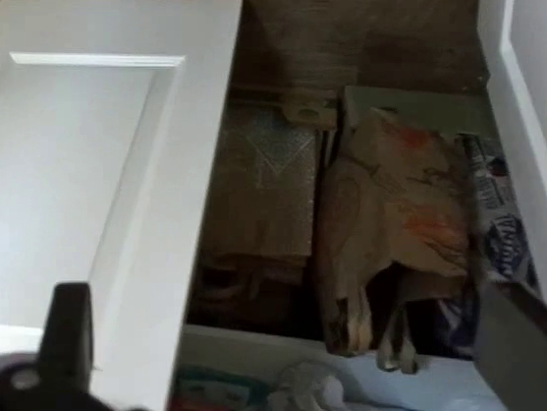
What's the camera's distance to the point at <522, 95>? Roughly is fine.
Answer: Maybe 1.0 m.
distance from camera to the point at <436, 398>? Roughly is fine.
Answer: Somewhere near 1.3 m.
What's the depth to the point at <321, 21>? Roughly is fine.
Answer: Its depth is about 1.4 m.
